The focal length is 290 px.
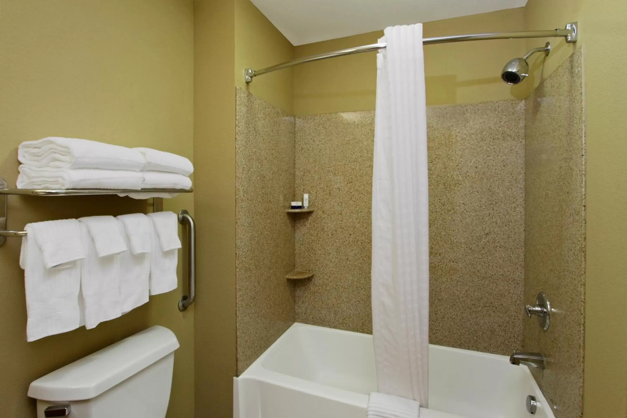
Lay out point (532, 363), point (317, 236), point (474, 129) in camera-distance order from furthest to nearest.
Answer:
point (317, 236)
point (474, 129)
point (532, 363)

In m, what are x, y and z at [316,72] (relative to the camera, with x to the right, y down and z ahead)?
(0.02, -1.02, 2.18)

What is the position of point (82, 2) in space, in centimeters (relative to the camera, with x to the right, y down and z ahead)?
(-85, -76, 107)

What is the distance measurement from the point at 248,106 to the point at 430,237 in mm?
1388

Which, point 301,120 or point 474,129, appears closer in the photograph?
point 474,129

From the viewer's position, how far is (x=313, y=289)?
7.20 ft

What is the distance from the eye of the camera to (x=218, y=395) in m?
1.58

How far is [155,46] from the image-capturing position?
137 centimetres

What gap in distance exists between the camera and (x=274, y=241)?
1.94 metres

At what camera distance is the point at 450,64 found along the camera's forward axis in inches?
72.9

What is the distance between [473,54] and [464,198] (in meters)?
0.89

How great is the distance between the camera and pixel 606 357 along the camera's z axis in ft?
3.08

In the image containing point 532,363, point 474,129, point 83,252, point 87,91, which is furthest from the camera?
point 474,129

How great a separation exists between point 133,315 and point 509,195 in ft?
6.84

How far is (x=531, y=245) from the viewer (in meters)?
1.62

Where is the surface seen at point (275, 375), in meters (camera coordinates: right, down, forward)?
(-0.21, 0.90, 1.58)

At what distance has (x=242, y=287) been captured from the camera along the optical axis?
159 cm

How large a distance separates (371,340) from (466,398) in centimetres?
62

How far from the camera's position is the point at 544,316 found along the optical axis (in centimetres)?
136

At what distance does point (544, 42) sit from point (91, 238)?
2156mm

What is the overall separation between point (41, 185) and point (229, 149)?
805 millimetres

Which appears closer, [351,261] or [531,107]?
[531,107]

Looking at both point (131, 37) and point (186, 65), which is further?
point (186, 65)
